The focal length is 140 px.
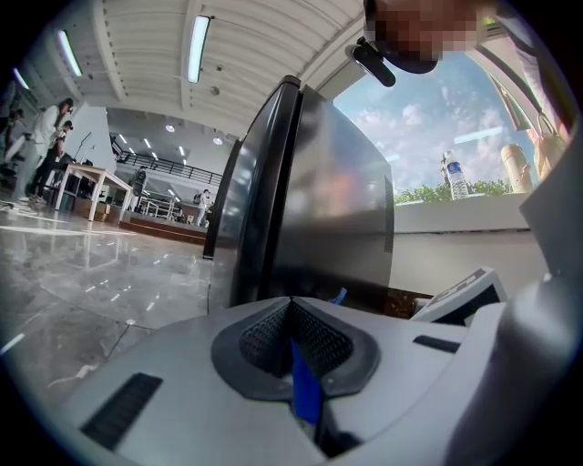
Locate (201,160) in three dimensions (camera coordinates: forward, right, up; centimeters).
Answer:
(673.8, -512.1, 410.1)

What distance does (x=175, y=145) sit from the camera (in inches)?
214.01

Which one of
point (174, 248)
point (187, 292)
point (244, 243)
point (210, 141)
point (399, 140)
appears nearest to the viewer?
point (244, 243)

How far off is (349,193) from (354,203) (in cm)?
2.1

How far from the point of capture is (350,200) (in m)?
0.216

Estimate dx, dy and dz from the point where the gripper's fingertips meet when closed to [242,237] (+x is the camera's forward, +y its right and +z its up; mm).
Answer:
(25, -55, 47)

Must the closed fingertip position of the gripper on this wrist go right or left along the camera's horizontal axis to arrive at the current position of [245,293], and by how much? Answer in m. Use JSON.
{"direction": "left", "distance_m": 0.054}

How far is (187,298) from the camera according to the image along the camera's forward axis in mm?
334

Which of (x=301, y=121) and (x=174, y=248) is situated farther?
(x=174, y=248)

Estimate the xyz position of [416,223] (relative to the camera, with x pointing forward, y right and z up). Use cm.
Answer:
(35.7, 41.6, 2.4)

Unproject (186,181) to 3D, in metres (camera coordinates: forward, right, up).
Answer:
(7.019, -6.320, 3.017)

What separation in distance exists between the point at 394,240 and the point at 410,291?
0.187 metres

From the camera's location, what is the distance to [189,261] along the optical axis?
2.479 feet

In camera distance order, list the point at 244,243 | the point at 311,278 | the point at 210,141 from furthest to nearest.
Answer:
the point at 210,141 → the point at 311,278 → the point at 244,243

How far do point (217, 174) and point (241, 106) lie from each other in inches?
257.57

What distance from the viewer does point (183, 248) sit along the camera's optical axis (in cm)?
120.1

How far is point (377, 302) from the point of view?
270 mm

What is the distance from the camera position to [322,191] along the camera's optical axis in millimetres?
184

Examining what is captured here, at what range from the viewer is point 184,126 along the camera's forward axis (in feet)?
17.059

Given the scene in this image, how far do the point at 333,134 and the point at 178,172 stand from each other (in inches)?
401.61

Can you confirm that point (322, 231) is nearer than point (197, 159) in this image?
Yes

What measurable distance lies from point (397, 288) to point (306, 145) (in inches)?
20.45

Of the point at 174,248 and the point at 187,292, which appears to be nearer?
the point at 187,292

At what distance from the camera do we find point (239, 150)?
43.76 inches

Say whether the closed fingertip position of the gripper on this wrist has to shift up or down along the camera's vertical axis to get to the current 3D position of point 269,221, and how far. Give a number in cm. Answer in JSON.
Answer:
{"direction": "up", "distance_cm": 6.3}

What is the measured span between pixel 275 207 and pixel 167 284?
0.512 meters

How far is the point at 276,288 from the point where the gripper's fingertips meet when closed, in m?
0.041
